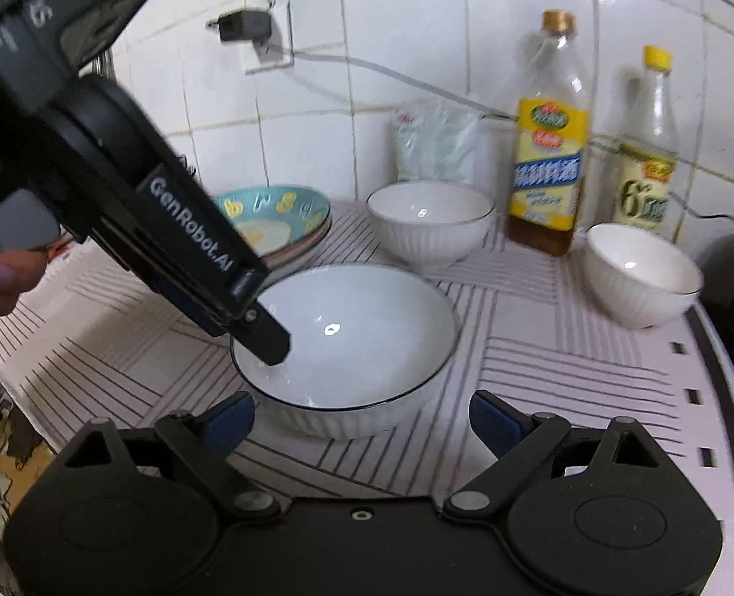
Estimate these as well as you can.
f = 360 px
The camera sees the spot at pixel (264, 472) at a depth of 181mm.
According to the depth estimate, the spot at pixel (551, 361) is 239mm from the camera.
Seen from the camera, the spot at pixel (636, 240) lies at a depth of 288mm.
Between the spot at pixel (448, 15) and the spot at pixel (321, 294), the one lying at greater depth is the spot at pixel (448, 15).
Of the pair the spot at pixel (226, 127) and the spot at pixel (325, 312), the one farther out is the spot at pixel (226, 127).
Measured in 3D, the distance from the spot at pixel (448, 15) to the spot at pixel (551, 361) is 387mm.
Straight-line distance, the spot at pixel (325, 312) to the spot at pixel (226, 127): 451mm.
